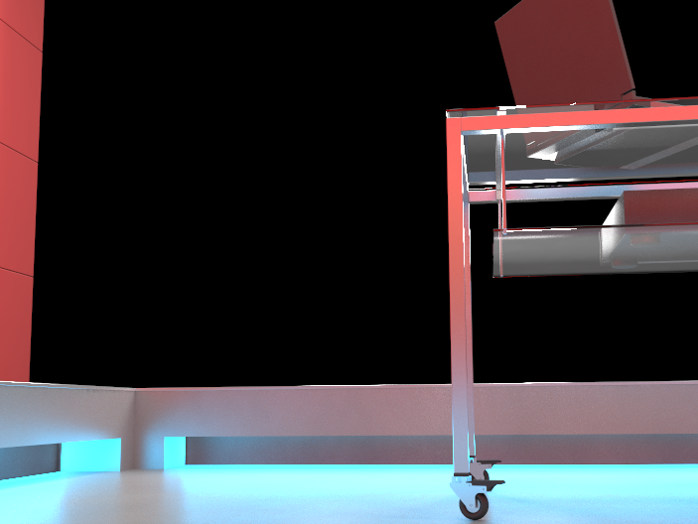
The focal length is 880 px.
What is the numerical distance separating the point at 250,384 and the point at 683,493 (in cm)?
209

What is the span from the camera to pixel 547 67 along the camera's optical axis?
171 centimetres

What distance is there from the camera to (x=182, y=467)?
280 centimetres

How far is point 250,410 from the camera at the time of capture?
2.73 meters

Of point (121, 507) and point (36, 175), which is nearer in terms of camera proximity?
point (121, 507)

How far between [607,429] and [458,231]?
1.33 metres

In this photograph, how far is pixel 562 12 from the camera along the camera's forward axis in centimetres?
164

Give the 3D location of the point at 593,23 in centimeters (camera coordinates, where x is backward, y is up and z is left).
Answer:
(-157, 42, -43)

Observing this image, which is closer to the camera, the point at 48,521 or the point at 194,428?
the point at 48,521

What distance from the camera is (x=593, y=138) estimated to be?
1.66 m

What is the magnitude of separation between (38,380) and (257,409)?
4.63 ft

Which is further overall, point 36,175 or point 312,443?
point 36,175

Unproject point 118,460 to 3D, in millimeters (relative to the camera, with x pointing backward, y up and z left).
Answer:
(-2671, -604, 697)

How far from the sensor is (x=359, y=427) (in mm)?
2671

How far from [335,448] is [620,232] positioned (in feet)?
5.29

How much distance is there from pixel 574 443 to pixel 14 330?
2.27 m

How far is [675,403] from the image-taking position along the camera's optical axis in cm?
253

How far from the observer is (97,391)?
2.54 meters

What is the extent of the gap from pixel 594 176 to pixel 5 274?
2535 mm

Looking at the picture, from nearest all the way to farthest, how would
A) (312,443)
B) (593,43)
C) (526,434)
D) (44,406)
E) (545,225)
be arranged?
(593,43) → (44,406) → (526,434) → (312,443) → (545,225)

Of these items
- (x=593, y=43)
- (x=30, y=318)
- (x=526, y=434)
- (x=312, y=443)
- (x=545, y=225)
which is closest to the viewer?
(x=593, y=43)

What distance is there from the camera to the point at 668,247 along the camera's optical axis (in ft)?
5.36

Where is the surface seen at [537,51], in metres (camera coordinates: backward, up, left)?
(-1.73, 0.41, -0.37)
